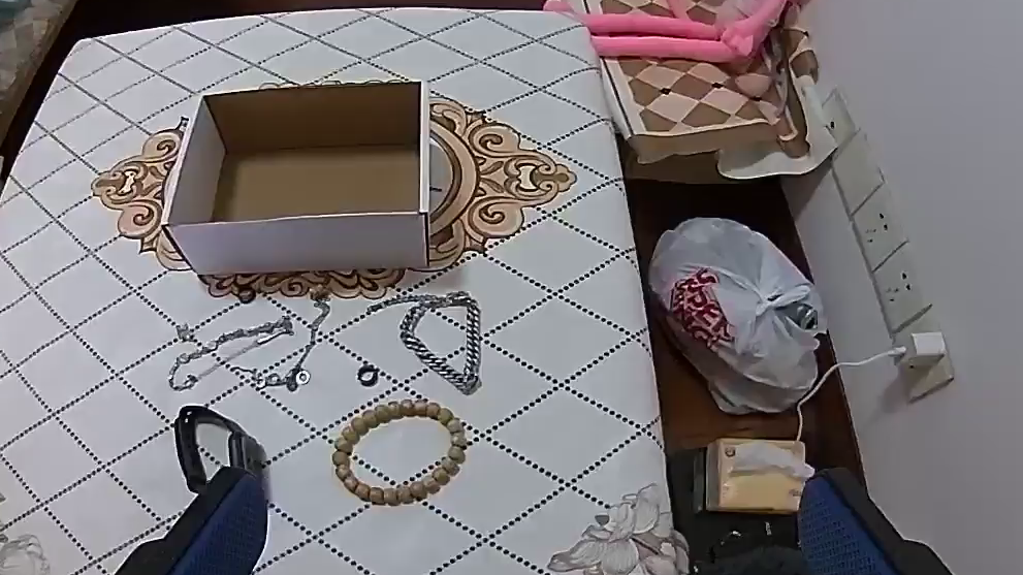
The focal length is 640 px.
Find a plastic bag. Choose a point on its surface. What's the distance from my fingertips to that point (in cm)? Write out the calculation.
Where the fingertips would meet: pixel (537, 468), depth ≈ 12.9 cm
Plastic bag: pixel (734, 313), depth ≈ 77.5 cm
Forward = object depth - fingertip depth = 77.5 - 12.9 = 64.6 cm
Right of the fingertips ≈ 25.4 cm
Down from the fingertips ≈ -1.0 cm
Total distance = √(forward² + right² + down²) = √(64.6² + 25.4² + (-1.0)²) = 69.4 cm
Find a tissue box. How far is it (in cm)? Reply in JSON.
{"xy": [755, 473], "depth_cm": 77.0}
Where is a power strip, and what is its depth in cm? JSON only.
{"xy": [884, 230], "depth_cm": 74.8}
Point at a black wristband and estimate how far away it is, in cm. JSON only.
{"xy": [208, 442], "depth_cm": 38.0}
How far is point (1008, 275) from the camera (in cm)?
53.5
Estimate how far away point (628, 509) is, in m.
0.39
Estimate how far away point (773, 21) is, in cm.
84.6
